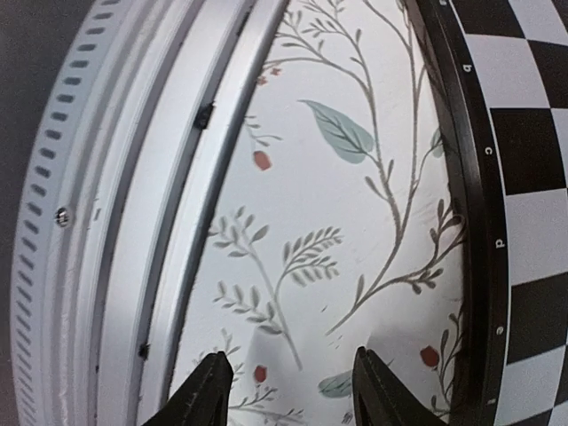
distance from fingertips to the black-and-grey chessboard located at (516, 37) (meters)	0.157
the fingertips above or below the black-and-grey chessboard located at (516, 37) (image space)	below
